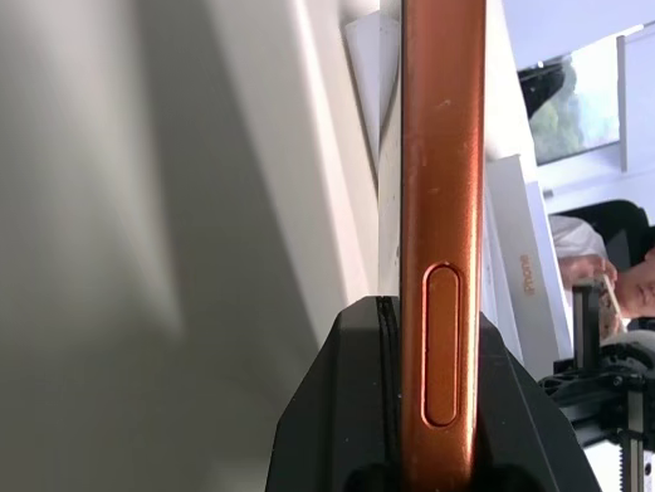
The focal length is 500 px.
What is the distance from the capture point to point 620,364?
241 millimetres

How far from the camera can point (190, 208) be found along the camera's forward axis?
104 millimetres

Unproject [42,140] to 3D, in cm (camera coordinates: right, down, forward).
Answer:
(-4.5, -1.7, 8.0)

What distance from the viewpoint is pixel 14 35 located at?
0.265 feet

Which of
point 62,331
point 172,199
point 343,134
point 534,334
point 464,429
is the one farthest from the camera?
point 534,334

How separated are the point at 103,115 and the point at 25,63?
0.046ft

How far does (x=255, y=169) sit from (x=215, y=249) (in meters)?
0.029

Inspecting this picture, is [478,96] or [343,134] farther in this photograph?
[343,134]

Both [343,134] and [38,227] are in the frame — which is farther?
[343,134]

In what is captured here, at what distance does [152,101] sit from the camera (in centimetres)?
10.4

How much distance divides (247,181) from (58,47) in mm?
48

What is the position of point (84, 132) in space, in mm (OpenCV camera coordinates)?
(-41, -19, 88)

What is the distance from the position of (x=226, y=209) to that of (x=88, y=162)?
33mm

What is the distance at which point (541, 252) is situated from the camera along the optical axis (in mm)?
361

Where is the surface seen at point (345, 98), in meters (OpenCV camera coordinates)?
(0.007, -0.055, 0.188)

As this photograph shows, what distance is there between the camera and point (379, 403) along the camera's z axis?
0.065 m

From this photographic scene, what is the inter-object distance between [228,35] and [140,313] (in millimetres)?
80

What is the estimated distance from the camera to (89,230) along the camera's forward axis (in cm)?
8.4

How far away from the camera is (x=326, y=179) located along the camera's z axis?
0.519ft

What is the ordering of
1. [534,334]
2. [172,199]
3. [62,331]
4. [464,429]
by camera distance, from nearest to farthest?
[464,429] → [62,331] → [172,199] → [534,334]

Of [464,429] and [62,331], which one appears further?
[62,331]

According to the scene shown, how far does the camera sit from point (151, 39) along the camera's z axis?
108 mm

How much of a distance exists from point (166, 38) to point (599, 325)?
0.249 meters
